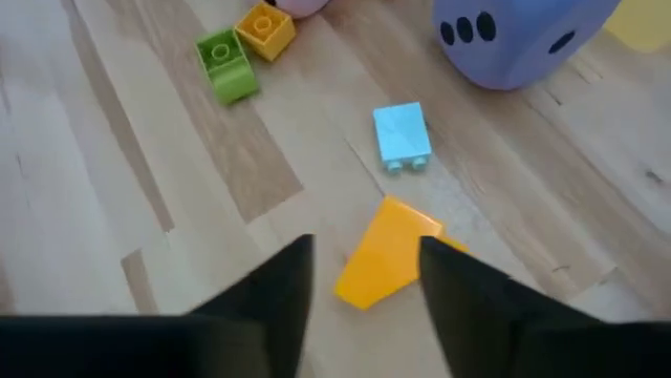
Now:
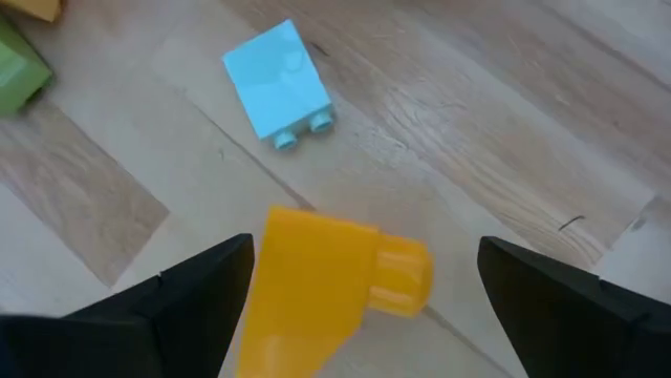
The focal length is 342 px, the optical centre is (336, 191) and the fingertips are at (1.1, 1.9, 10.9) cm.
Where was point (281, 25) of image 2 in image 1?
[412, 104]
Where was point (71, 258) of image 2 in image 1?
[227, 198]
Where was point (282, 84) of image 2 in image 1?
[405, 135]
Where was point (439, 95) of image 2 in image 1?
[495, 172]
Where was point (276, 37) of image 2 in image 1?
[408, 109]
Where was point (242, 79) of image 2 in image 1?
[382, 125]
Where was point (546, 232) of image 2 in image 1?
[543, 270]
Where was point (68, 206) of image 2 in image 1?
[237, 165]
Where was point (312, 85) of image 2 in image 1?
[423, 141]
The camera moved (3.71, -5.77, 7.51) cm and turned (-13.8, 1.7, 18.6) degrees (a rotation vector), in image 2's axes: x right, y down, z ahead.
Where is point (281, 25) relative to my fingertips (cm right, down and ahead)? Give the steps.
Match in image 1: (412, 104)
Lens distortion: small
With the camera's turn undone = (412, 104) rotated by (13.8, -1.7, -18.6) degrees = (360, -10)
Shift in x = 360 - 281 = 79 px
Pixels from centre = 360 - 336 = 24 px
Depth = (focal length * move right - pixels from centre * move ahead) / shift = (342 * 3.71 - 24 * 7.51) / 79 = (1268.82 - 180.24) / 79 = 1088.58 / 79 = 13.8 cm
Right of the camera = (x - centre x) * depth / focal length = (281 - 336) * 13.8 / 342 = -2.2 cm
Down from the camera = (y - centre y) * depth / focal length = (25 - 191) * 13.8 / 342 = -6.7 cm
From the fingertips = (right, down, depth) - fingertips = (-2.2, -6.7, 13.8) - (1.1, 1.9, 10.9) = (-3.3, -8.6, 2.9) cm
Between the fingers? no
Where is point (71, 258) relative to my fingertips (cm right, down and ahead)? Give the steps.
Match in image 1: (227, 198)
Lens distortion: small
With the camera's turn undone = (227, 198) rotated by (13.8, -1.7, -18.6) degrees = (209, 153)
Shift in x = 209 - 71 = 138 px
Pixels from centre = 209 - 336 = -127 px
Depth = (focal length * move right - pixels from centre * move ahead) / shift = (342 * 3.71 - (-127) * 7.51) / 138 = (1268.82 - (-953.77)) / 138 = 2222.59 / 138 = 16.1 cm
Right of the camera = (x - centre x) * depth / focal length = (71 - 336) * 16.1 / 342 = -12.5 cm
Down from the camera = (y - centre y) * depth / focal length = (258 - 191) * 16.1 / 342 = 3.2 cm
From the fingertips = (right, down, depth) - fingertips = (-12.5, 3.2, 16.1) - (1.1, 1.9, 10.9) = (-13.6, 1.3, 5.2) cm
Between the fingers? no
